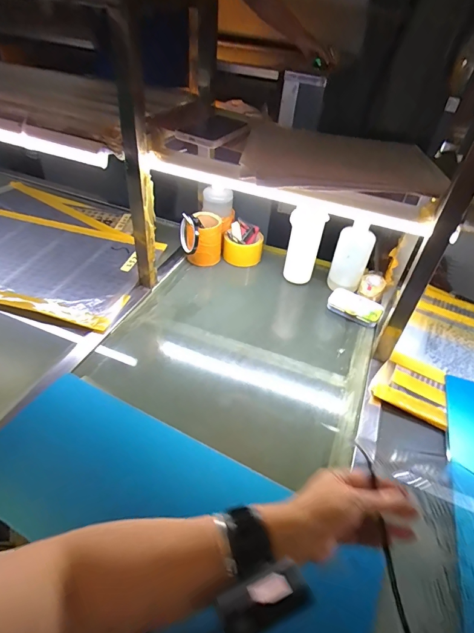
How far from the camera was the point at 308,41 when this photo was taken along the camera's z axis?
5.000ft

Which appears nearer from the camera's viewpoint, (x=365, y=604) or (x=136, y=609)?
(x=136, y=609)

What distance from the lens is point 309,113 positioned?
1521mm

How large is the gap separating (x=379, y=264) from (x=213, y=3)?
0.64 metres

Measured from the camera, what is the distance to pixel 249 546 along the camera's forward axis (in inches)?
12.94

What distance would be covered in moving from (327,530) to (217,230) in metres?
0.65

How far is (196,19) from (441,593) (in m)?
0.91

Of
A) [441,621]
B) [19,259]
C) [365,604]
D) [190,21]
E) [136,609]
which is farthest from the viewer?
[19,259]

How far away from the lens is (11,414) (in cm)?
54.6

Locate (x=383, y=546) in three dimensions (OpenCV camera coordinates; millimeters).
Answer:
(150, 234, 376)

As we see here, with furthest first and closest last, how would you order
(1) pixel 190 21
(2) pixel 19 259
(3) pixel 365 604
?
(2) pixel 19 259 → (1) pixel 190 21 → (3) pixel 365 604

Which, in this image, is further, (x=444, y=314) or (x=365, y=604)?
(x=444, y=314)

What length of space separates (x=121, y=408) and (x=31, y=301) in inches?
11.72

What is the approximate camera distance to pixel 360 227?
0.76 m

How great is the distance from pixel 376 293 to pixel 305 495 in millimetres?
534

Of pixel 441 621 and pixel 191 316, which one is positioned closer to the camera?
pixel 441 621

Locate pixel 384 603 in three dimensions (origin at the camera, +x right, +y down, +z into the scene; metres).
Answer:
(0.163, 0.316, 0.407)

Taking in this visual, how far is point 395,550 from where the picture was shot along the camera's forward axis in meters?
0.37

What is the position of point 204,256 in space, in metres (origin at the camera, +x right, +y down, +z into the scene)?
(-0.077, -0.141, 0.865)

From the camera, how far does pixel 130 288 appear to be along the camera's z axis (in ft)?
2.52

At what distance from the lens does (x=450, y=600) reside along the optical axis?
1.122 feet

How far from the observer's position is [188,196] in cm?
94.2

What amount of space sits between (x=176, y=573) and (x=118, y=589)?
0.147ft
